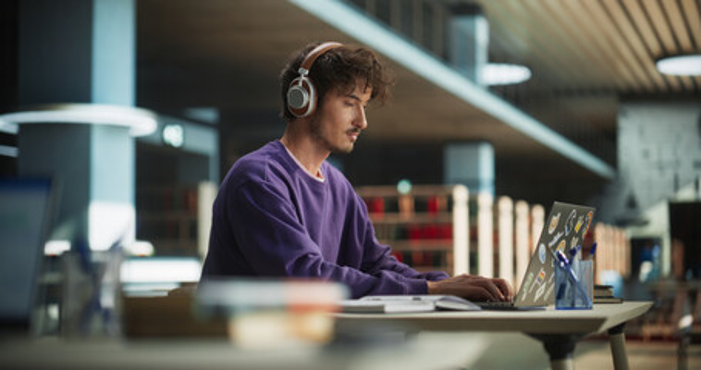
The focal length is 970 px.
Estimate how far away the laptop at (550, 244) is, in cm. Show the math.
Opposite edges: (588, 206), (513, 309)
Actual span ~ 24.3 cm
Span in pixels = sqrt((588 - 513)**2 + (309 - 206)**2) = 127 px
Depth = focal length * actual span / span in pixels = 970 * 24.3 / 127 = 185.6 cm
